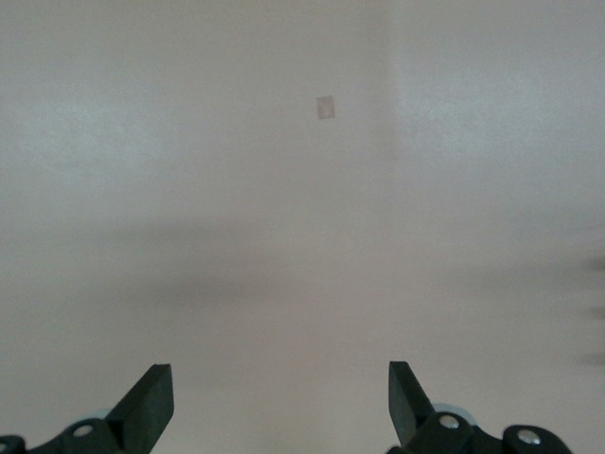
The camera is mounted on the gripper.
**Estimate depth: the surface at (465,58). A rough figure will do.**
around 49 centimeters

**Depth reading at the surface at (216,281)? A rough figure will do.**
around 56 centimeters

**What's the depth to the surface at (226,218)? A rough figure will do.**
around 54 centimeters

**How far is the surface at (360,378) from where the picture was taken? A rough figure will do.**
around 58 centimeters

**How far from the camera would you say the surface at (66,400) is? A rough figure will do.**
around 61 centimeters

**Say the depth of the surface at (430,207). A rough figure will do.**
around 53 centimeters

**Find the distance between the surface at (14,196) and the camera. A rough figure will do.**
around 55 centimeters

